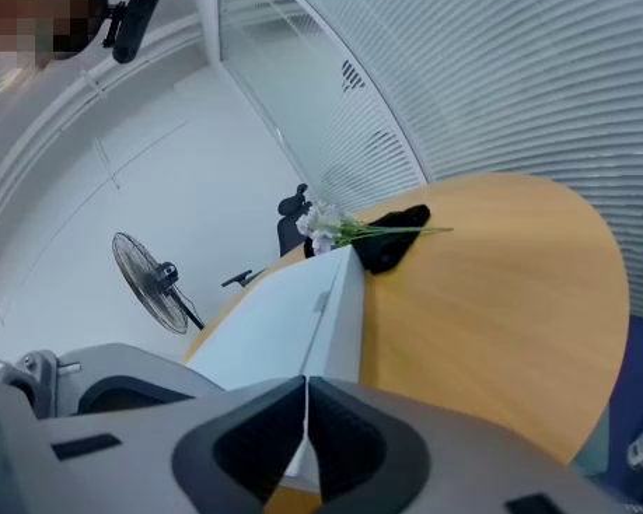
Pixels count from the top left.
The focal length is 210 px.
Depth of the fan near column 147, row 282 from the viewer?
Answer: Close to 1.117 m.
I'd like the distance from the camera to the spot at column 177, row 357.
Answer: The spot at column 177, row 357 sits about 1.622 m away.
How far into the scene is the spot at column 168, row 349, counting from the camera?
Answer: 1.593 m or so.
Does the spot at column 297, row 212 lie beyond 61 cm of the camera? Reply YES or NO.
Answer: YES
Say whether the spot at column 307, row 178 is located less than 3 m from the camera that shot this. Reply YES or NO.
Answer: YES
